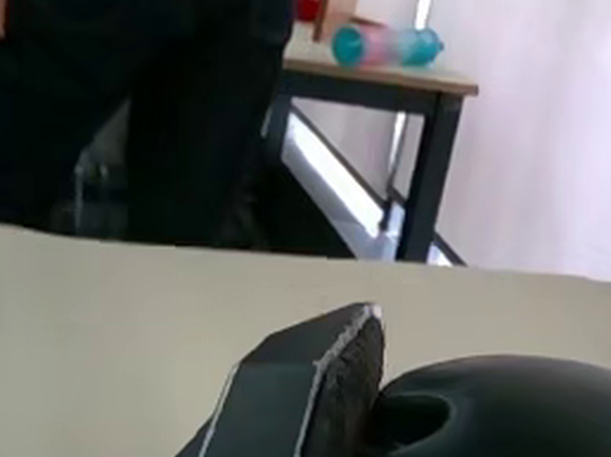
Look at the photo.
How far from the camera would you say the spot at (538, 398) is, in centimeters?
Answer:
8.3cm
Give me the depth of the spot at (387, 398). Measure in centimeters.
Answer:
9.0cm
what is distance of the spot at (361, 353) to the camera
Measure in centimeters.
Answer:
9.0cm
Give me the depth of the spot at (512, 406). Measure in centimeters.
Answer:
8.2cm
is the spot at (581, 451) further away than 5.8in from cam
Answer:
no
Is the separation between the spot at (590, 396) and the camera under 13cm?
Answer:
yes
